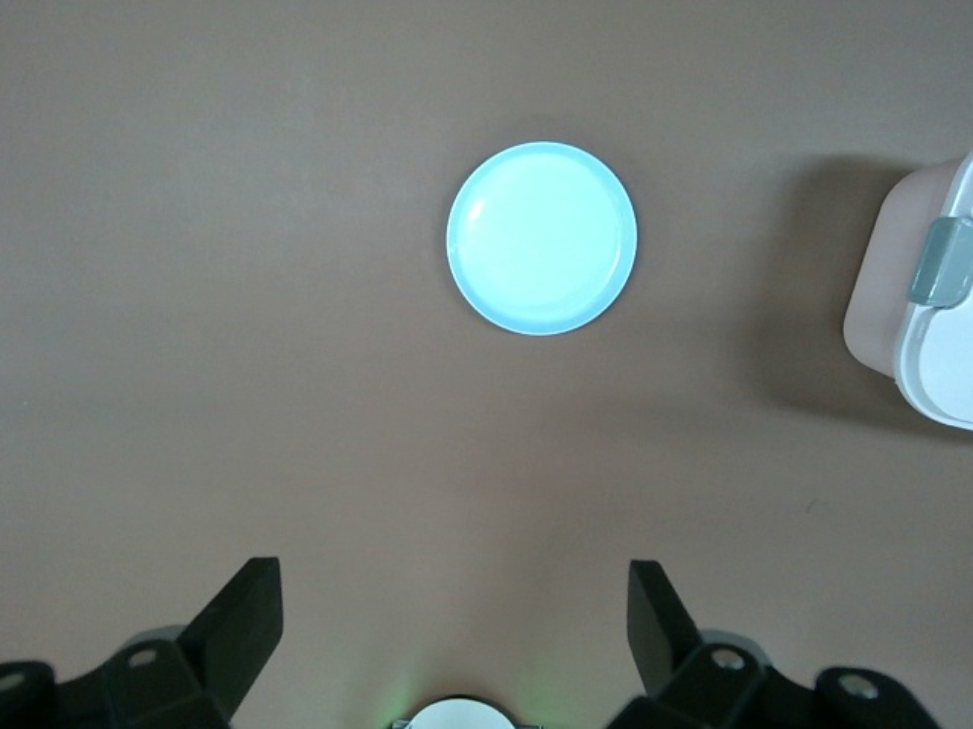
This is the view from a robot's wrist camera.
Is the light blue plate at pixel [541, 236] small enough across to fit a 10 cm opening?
no
